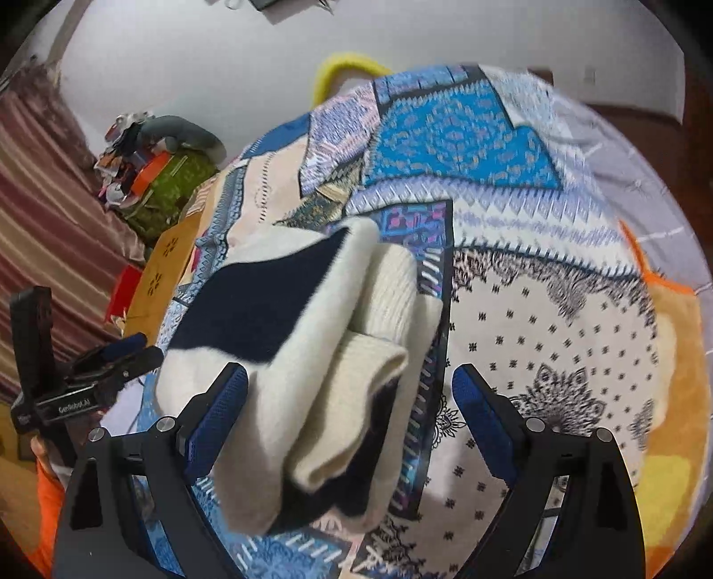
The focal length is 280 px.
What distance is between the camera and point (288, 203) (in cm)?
49.6

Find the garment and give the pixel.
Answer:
(285,339)

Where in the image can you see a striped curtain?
[49, 214]

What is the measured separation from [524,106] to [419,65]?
3.143 ft

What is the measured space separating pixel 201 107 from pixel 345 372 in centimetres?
170.0

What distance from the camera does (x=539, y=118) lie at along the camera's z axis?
281mm

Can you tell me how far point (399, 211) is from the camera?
268mm

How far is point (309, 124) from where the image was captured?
0.534 m

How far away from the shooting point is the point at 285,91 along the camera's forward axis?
3.542 ft

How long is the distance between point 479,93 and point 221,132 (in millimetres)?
1503

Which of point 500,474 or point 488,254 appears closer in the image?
point 500,474

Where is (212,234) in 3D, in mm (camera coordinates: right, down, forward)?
(-297, -134, 540)

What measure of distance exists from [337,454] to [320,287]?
0.277 feet

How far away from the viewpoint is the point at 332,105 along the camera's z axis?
49.9 cm

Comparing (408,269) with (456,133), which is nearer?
(408,269)

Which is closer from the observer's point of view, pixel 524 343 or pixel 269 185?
pixel 524 343

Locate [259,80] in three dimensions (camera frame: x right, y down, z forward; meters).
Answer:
(-0.445, -1.081, 1.012)

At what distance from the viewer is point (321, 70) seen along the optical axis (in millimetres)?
962

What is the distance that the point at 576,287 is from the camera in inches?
6.99
